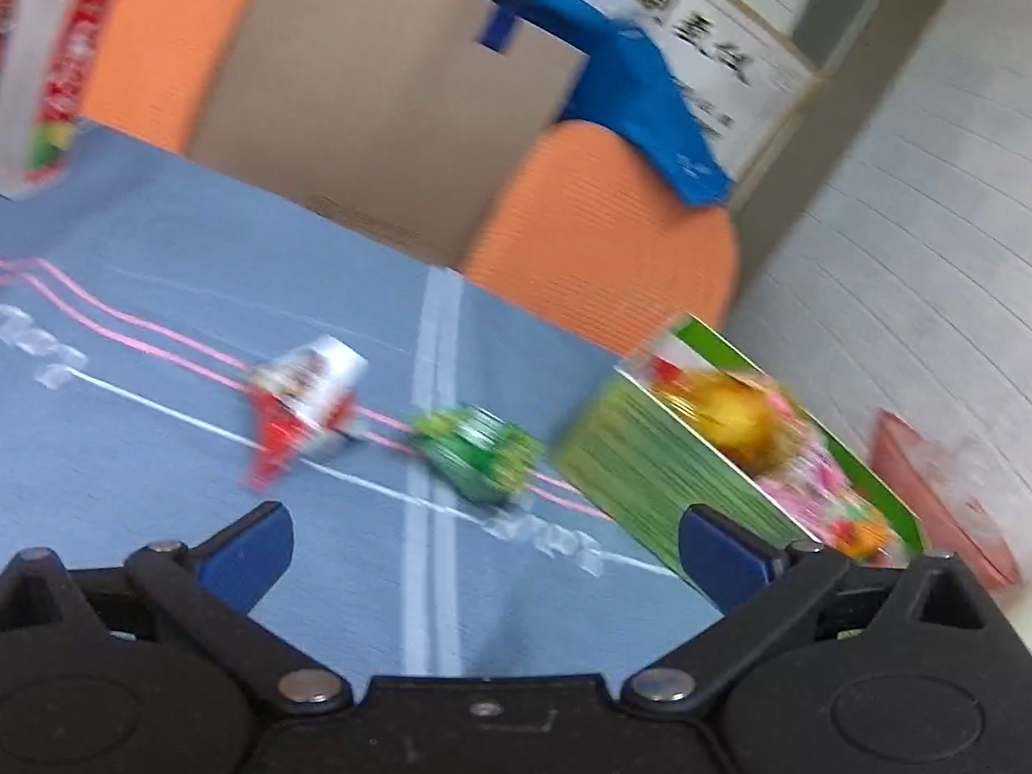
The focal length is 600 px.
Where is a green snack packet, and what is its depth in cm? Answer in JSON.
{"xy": [479, 452], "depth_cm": 25.2}
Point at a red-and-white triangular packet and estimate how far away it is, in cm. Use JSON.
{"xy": [303, 400], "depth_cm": 20.4}
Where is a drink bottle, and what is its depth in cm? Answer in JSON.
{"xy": [57, 51], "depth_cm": 20.8}
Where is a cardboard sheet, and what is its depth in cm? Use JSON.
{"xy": [384, 99], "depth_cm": 66.0}
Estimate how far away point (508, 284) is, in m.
0.681
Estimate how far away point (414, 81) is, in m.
0.657
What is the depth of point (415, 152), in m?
0.703
